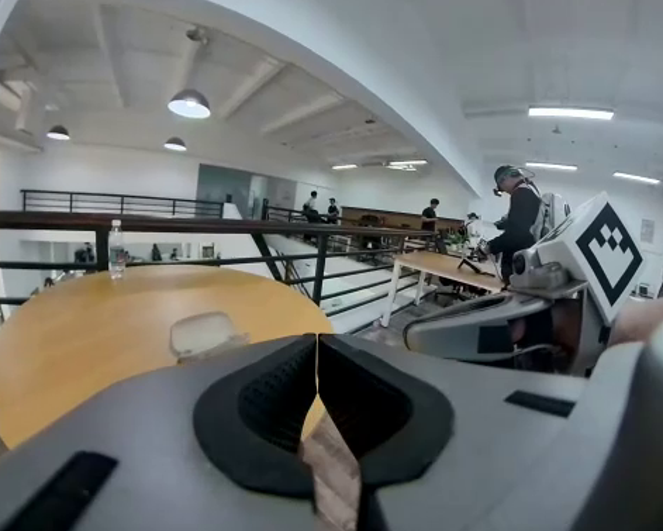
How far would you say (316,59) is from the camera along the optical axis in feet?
3.416

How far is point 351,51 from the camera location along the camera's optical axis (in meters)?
1.159

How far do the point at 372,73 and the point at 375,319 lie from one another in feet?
7.673

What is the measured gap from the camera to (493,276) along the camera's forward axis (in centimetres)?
164.5

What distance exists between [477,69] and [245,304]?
13.355 feet

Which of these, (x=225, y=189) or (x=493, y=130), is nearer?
(x=493, y=130)

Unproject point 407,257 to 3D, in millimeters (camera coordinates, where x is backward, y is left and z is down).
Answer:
(-2145, -782, -74)

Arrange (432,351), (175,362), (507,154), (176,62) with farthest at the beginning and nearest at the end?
(507,154), (176,62), (175,362), (432,351)

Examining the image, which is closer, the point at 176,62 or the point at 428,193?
the point at 176,62

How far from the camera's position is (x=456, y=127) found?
9.949ft

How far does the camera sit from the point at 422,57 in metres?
1.827

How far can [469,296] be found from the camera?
299.2 cm

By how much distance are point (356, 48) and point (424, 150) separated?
1.778 meters

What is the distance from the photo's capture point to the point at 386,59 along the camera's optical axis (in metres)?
1.450

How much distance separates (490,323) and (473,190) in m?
5.816

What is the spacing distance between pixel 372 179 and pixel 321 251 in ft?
17.389

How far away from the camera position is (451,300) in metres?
3.108

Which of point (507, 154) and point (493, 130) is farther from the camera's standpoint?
point (507, 154)

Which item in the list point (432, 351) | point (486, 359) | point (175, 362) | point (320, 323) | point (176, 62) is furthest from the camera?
point (176, 62)

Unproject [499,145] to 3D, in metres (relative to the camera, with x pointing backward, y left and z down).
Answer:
(-3.977, -4.202, -2.735)

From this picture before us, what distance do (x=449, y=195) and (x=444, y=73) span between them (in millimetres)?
3550

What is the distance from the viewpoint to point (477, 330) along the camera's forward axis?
0.420ft

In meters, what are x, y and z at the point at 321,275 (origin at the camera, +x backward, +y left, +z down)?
(-1.627, 0.074, 0.076)
